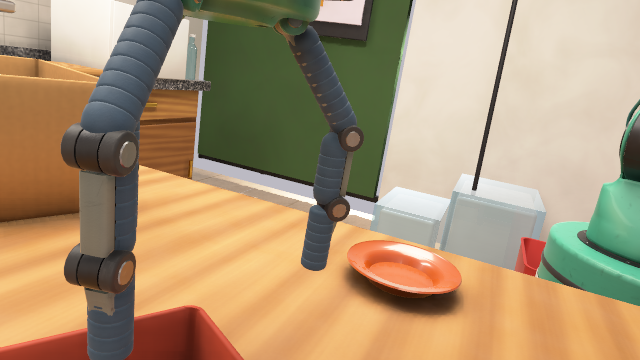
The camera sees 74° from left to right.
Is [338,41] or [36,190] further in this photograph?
[338,41]

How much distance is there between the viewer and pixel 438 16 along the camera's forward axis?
2.90 meters

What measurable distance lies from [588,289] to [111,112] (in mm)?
705

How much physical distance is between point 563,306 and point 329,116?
335 millimetres

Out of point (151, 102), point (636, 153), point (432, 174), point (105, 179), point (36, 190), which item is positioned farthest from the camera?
point (432, 174)

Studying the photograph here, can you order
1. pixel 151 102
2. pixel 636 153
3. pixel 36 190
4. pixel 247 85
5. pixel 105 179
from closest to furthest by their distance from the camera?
pixel 105 179 < pixel 36 190 < pixel 636 153 < pixel 151 102 < pixel 247 85

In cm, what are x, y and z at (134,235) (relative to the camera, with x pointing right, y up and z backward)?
(-6.6, -2.0, -15.1)

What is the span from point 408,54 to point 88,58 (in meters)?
2.01

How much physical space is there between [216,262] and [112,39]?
1.99 metres

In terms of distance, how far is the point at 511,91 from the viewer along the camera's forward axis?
9.211 ft

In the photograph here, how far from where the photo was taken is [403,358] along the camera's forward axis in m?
0.30

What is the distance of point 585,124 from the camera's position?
105.41 inches

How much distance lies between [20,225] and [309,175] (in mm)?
3127

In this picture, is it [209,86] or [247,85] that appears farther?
[247,85]

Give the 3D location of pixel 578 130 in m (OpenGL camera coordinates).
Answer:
(1.632, 0.313, -2.697)

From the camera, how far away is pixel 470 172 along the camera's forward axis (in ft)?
9.82

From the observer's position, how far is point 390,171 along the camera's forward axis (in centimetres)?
321.6

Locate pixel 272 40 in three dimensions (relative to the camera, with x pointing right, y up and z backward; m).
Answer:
(-0.384, 1.128, -3.454)

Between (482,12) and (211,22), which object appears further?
(211,22)

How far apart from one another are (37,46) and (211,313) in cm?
261.4

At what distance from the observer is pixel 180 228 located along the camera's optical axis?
460mm

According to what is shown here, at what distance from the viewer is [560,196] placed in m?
2.80

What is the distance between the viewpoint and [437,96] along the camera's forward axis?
2993 millimetres
